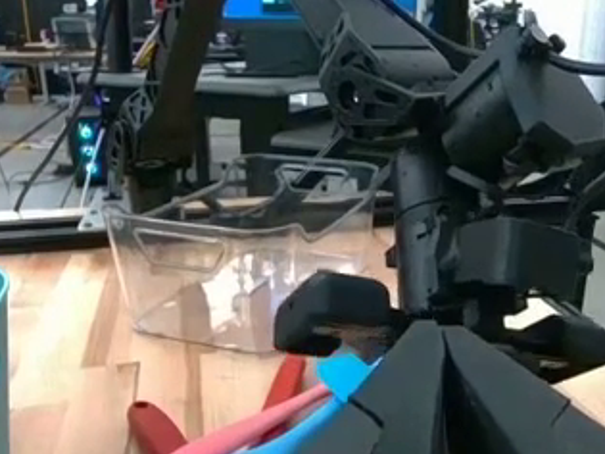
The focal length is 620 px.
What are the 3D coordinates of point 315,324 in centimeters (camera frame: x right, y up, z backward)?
(0.8, -4.9, -31.6)

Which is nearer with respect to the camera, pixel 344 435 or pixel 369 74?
pixel 344 435

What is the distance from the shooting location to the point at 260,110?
1.084 metres

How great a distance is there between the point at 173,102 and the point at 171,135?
4.2cm

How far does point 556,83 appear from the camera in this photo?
288 millimetres

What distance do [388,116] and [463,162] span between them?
49 mm

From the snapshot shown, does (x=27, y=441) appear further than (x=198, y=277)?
No

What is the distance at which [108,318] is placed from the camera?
553mm

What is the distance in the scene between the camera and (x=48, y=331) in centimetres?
53.6

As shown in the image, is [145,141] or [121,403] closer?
[121,403]

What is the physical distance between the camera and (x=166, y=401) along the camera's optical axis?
43.3cm

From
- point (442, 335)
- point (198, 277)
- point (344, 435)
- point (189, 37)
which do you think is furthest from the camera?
point (189, 37)

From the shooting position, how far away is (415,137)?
1.086 ft

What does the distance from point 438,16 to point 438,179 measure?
510mm

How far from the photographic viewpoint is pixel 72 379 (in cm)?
46.3

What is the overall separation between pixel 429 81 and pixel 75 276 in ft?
1.455

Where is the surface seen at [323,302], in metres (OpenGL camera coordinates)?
(0.011, -0.038, -0.311)

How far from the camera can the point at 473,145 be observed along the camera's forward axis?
300 millimetres

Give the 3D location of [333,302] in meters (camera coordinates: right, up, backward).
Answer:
(0.016, -0.038, -0.312)

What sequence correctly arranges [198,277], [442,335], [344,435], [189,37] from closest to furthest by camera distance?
[344,435]
[442,335]
[198,277]
[189,37]

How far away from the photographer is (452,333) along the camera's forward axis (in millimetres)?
100

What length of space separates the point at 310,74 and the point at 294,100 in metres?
0.149

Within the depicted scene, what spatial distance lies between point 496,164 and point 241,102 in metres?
0.828
